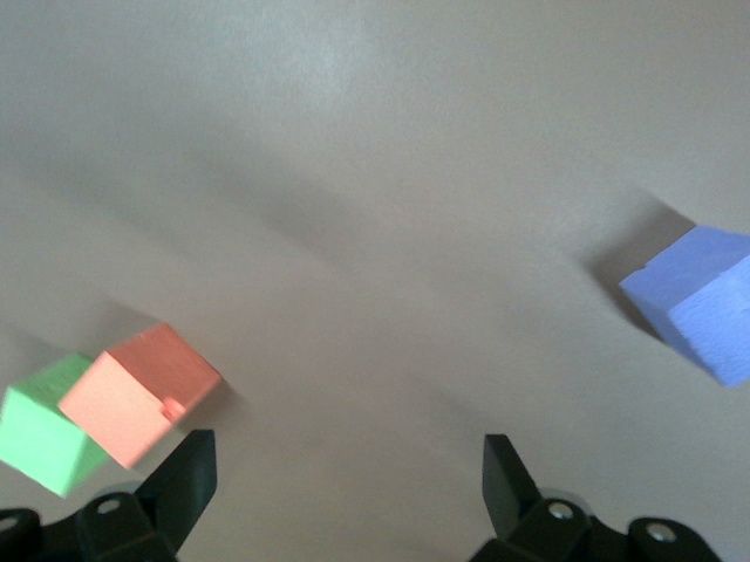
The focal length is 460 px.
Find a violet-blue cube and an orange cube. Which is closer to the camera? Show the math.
Violet-blue cube: pixel (691, 292), depth ≈ 23.5 cm
Orange cube: pixel (149, 379), depth ≈ 28.9 cm
Depths: 23.5 < 28.9
Answer: violet-blue cube
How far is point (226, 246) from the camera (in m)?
0.32
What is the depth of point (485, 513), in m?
0.35
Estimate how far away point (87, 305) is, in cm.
34.1
